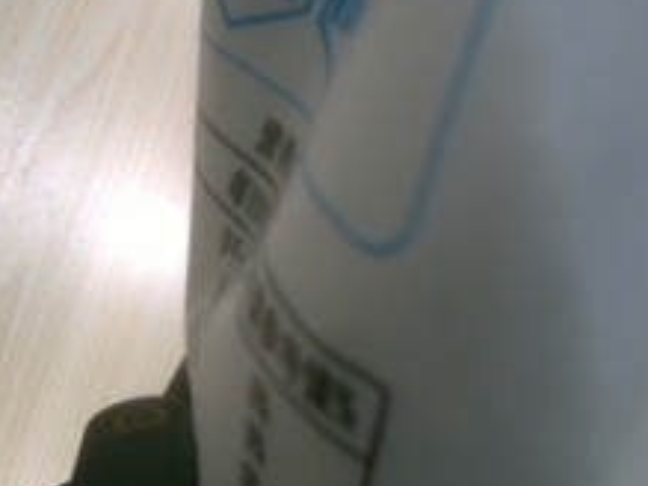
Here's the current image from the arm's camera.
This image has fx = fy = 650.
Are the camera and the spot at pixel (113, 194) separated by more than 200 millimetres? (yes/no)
yes
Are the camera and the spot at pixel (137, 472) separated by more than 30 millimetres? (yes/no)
yes
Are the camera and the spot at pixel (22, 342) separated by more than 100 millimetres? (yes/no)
yes
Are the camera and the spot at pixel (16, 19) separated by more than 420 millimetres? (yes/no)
no
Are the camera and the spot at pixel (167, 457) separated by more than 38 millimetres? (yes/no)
yes
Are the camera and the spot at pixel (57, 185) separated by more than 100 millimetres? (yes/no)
yes
